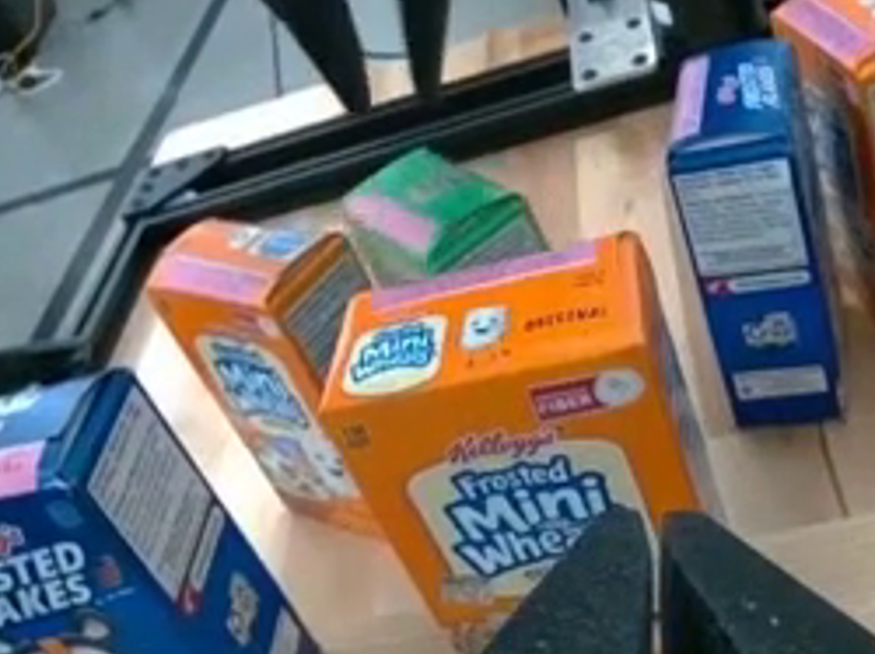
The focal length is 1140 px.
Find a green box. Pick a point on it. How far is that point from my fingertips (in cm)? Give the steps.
Where the fingertips would meet: at (654, 558), depth ~ 11.0 cm
Green box: at (435, 222), depth ~ 37.3 cm
Ahead = object depth - fingertip depth = 37.3 - 11.0 = 26.3 cm
Right of the fingertips ~ -4.7 cm
Down from the fingertips ~ -6.5 cm
Total distance = sqrt(ahead**2 + right**2 + down**2) = sqrt(26.3**2 + (-4.7)**2 + (-6.5)**2) = 27.5 cm
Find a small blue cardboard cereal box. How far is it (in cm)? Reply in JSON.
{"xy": [29, 536], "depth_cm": 26.0}
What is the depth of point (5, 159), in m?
3.42
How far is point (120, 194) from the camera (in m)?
2.98
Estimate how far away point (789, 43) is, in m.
0.39
